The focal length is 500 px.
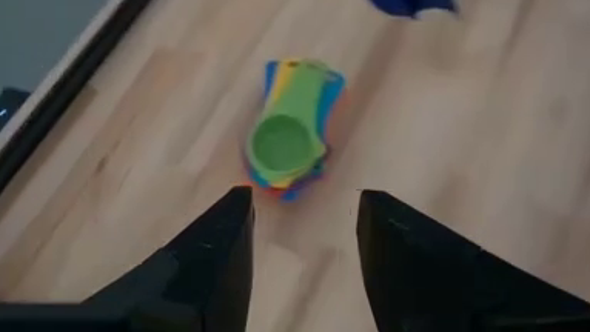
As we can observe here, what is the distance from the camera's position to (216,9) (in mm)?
564

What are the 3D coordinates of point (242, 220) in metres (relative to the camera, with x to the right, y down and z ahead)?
(-0.009, 0.010, 0.089)

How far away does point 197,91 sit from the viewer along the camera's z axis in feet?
1.751

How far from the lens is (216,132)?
1.722ft

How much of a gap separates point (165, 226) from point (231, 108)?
14.3 cm

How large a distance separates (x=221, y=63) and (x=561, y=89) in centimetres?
40.3

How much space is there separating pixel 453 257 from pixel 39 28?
160.8 cm

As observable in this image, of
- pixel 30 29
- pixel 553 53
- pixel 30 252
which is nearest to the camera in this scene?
pixel 30 252

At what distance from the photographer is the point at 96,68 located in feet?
1.712

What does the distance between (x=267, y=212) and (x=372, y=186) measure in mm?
115

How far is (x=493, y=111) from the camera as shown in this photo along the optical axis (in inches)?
22.84

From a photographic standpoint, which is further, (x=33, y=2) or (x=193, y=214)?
(x=33, y=2)

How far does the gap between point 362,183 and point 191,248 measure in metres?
0.466

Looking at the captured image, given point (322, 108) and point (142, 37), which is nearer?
point (322, 108)

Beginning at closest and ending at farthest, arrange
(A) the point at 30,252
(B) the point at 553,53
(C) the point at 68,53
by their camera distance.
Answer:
(A) the point at 30,252 < (C) the point at 68,53 < (B) the point at 553,53

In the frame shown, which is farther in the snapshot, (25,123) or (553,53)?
(553,53)

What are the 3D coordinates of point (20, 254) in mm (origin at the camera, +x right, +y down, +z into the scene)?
(-260, 84, 464)

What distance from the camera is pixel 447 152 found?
1.831ft

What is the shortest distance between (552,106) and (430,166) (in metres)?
0.175

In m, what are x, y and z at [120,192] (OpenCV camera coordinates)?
(-0.175, 0.027, 0.494)

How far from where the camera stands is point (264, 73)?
0.551m

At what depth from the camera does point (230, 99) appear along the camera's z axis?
0.537 metres

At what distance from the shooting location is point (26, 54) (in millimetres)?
1384
